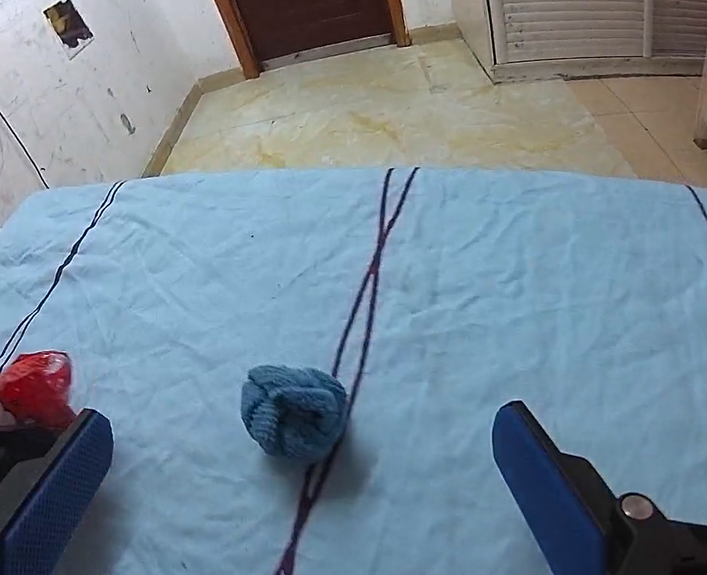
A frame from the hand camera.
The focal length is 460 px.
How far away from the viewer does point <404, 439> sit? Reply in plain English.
Seen from the camera, point <404, 439> lies at a depth of 6.0 inches.
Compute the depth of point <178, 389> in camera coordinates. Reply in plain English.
Point <178, 389> is at a depth of 7.2 inches.
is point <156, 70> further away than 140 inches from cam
nope
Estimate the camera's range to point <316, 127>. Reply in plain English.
The range from the camera to point <316, 127> is 70.6 inches.
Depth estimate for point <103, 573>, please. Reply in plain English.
The z-distance from the camera to point <103, 573> is 5.1 inches.
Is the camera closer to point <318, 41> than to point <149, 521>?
nope
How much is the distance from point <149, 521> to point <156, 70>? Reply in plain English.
The real-world distance between point <149, 521> and point <156, 70> is approximately 88.2 inches.
